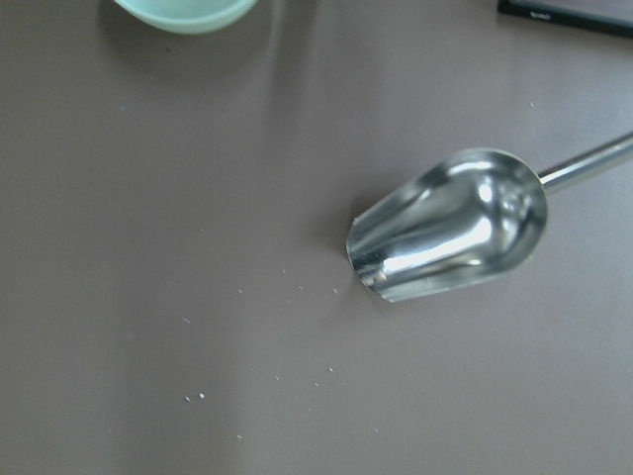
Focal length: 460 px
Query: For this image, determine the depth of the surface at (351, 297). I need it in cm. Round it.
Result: Roughly 36 cm
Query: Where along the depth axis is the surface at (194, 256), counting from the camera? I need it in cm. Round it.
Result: Roughly 35 cm
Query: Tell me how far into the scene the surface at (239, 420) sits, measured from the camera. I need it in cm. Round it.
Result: Roughly 36 cm
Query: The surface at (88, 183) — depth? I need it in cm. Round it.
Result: Roughly 35 cm
